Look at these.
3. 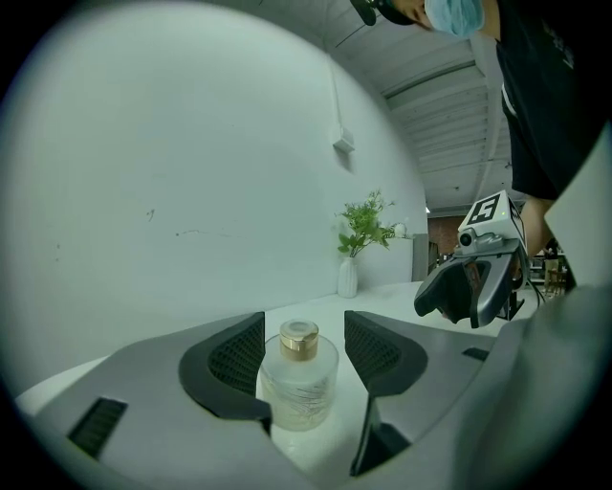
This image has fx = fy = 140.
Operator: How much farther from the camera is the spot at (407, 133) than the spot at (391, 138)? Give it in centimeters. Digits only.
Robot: 51.3
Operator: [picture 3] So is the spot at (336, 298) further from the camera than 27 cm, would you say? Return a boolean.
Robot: true
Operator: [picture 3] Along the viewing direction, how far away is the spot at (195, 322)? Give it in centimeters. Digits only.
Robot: 23.9
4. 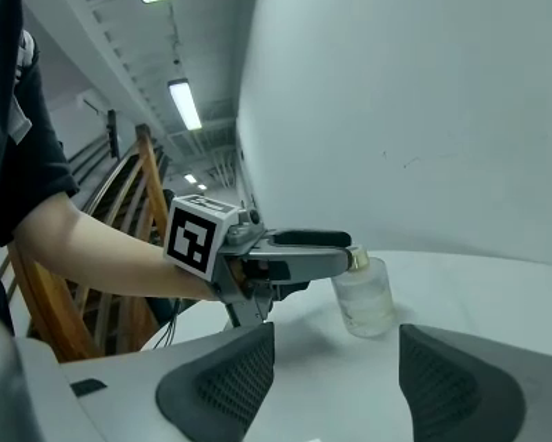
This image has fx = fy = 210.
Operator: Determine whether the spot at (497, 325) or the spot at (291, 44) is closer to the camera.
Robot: spot at (497, 325)
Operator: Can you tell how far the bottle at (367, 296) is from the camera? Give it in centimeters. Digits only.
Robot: 21.1
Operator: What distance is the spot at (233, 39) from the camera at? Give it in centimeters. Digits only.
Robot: 185.3
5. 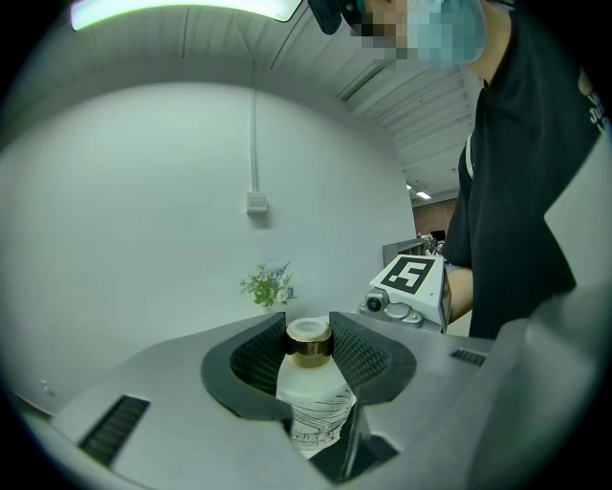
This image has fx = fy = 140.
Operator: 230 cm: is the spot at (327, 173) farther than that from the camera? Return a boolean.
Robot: false
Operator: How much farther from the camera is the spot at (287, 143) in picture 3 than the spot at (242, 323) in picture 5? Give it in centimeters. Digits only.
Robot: 29.7
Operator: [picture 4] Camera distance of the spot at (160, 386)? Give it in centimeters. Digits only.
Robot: 5.5
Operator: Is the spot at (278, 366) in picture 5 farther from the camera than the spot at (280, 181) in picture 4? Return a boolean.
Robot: false
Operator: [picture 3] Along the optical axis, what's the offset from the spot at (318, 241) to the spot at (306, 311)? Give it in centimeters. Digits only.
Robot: -9.9
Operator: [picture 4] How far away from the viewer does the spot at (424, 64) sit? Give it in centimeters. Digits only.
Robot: 25.8
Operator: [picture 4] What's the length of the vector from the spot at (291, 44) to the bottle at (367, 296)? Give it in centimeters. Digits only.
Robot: 100.1
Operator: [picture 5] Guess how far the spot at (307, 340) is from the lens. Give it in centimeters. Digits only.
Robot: 9.1
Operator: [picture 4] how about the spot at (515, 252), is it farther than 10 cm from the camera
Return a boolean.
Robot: true
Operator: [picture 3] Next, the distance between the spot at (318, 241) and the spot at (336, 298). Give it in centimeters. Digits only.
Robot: 19.7
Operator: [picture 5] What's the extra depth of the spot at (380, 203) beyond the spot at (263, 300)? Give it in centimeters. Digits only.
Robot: 65.5
